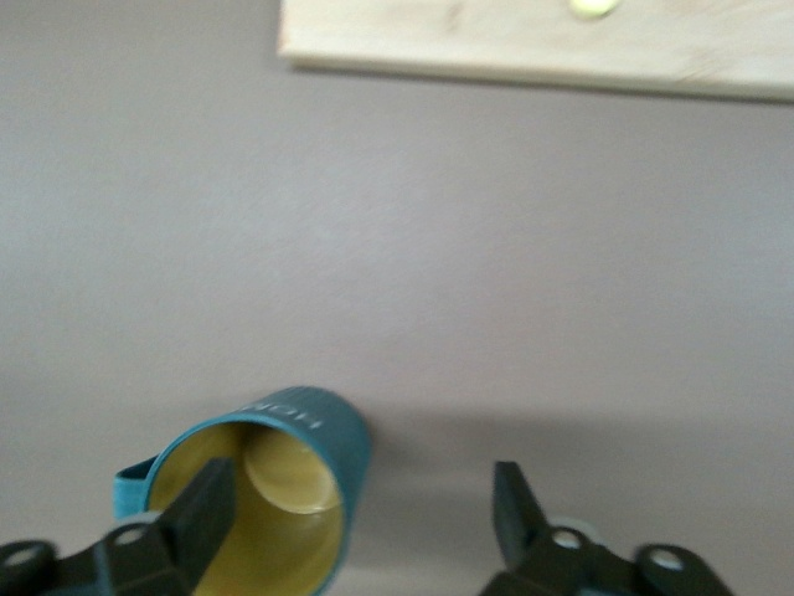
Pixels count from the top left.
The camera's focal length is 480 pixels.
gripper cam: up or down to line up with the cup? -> Down.
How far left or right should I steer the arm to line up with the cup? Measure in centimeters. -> 3.9 centimeters to the left.
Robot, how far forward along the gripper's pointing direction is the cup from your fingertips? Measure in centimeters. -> Approximately 10.2 centimeters.
